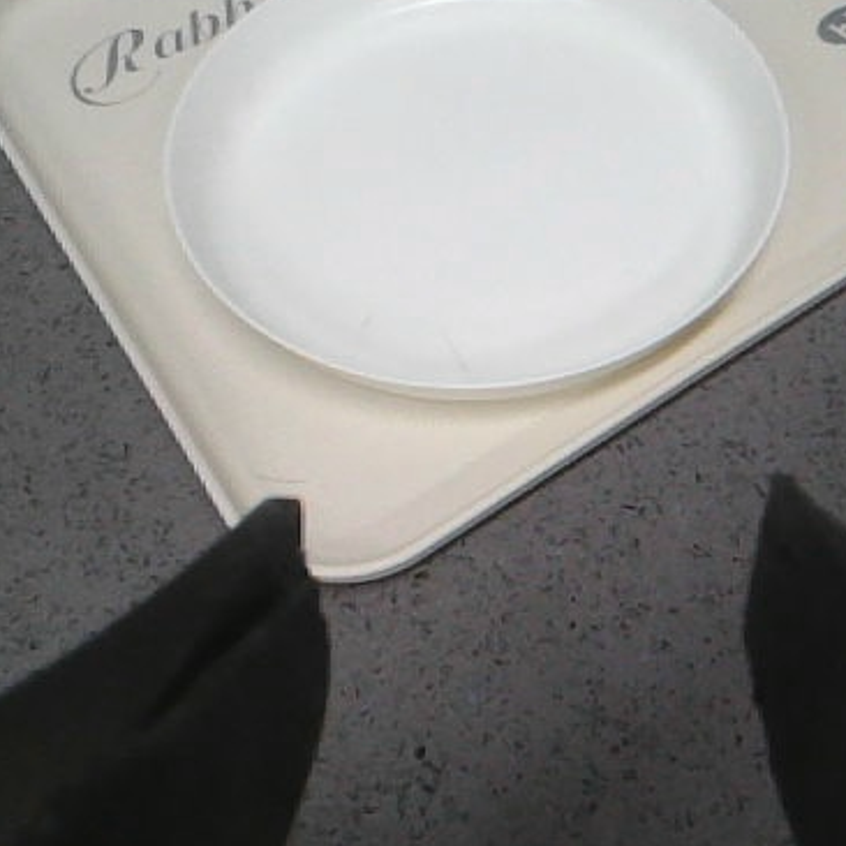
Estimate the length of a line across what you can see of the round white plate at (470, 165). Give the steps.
Actual size ≈ 18.1 cm
Edges: (167, 166), (787, 166)
Size in pixels = 787 - 167 = 620 px
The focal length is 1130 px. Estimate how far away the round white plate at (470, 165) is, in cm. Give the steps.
Distance = focal length × actual size / size in pixels = 1130 × 18.1 / 620 = 33.0 cm
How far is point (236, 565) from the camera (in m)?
0.098
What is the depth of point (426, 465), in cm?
29.5
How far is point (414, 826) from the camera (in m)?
0.246
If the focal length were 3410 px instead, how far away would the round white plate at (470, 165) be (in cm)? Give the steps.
Distance = focal length × actual size / size in pixels = 3410 × 18.1 / 620 = 99.6 cm
